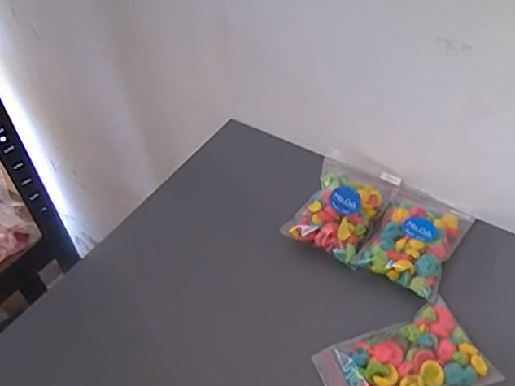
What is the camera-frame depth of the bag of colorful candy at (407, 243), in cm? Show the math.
Edge pixels: (436, 199), (392, 281)
Real size across the view ~ 8.3 cm
Apparent size = sqrt((436 - 392)**2 + (281 - 199)**2) = 93 px
Focal length ~ 520 px
Distance = focal length * real size / apparent size = 520 * 8.3 / 93 = 46.4 cm
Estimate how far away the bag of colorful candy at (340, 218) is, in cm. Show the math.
Edge pixels: (386, 172), (334, 257)
Real size across the view ~ 9.5 cm
Apparent size = sqrt((386 - 334)**2 + (257 - 172)**2) = 100 px
Distance = focal length * real size / apparent size = 520 * 9.5 / 100 = 49.4 cm
